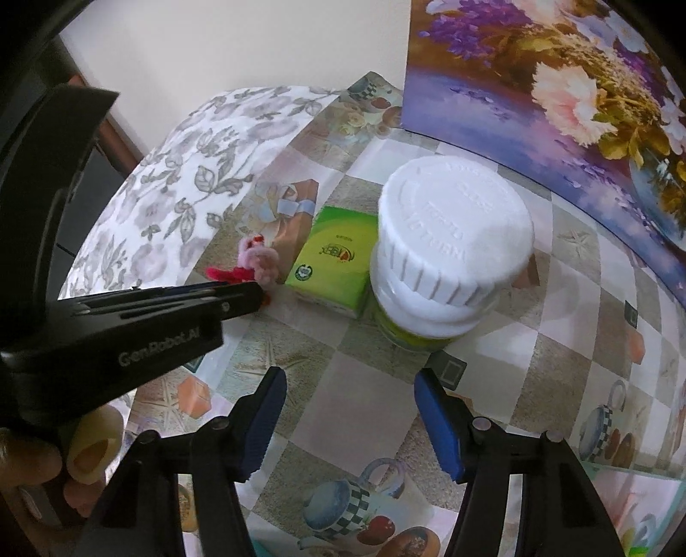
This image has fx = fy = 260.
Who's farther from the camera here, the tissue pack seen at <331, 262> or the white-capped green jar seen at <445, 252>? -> The tissue pack
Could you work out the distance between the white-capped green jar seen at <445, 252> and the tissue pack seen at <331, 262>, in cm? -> 9.8 centimetres
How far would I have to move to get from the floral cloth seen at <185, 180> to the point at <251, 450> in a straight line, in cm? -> 30.4 centimetres
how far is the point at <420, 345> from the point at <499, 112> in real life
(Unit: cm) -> 21.5 centimetres
